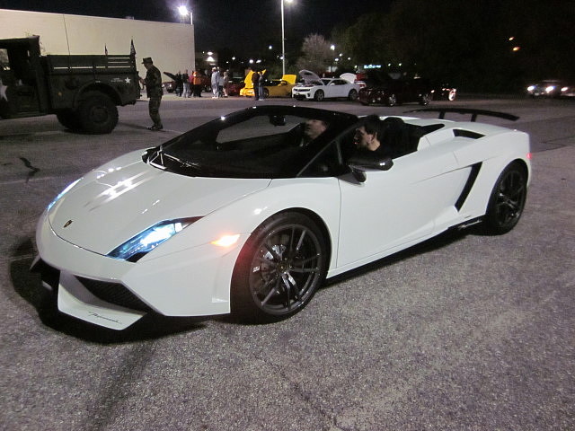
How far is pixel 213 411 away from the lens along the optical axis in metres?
2.02

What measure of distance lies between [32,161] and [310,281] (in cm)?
642

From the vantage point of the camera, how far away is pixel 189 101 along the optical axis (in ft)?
79.3

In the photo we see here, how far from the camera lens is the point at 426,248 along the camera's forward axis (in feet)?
12.6

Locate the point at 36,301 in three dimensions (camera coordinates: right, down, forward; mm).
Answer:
(-1583, 541, 2926)

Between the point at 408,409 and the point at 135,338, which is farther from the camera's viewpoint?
the point at 135,338

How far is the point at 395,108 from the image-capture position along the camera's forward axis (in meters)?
20.4

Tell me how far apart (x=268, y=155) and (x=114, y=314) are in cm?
143

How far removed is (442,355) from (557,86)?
34.3 metres

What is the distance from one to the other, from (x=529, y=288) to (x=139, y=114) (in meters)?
14.9

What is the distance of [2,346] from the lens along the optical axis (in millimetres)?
2445

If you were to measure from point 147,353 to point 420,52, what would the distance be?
5430cm

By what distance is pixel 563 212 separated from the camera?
16.8ft

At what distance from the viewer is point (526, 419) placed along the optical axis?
199 centimetres

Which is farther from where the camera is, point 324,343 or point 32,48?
point 32,48

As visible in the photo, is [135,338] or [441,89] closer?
[135,338]

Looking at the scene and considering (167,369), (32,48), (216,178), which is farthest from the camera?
(32,48)

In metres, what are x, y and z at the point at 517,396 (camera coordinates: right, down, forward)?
(1.06, 0.83, 2.14)

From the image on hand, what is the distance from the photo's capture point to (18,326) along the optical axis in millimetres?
2631

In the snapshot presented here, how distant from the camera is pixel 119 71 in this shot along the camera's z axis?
10.8m

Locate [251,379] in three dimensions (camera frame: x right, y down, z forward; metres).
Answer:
(-0.18, 0.79, 2.24)

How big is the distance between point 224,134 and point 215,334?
3.07 m

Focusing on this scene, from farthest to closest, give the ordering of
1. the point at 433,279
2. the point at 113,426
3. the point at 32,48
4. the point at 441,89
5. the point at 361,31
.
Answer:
the point at 361,31 → the point at 441,89 → the point at 32,48 → the point at 433,279 → the point at 113,426
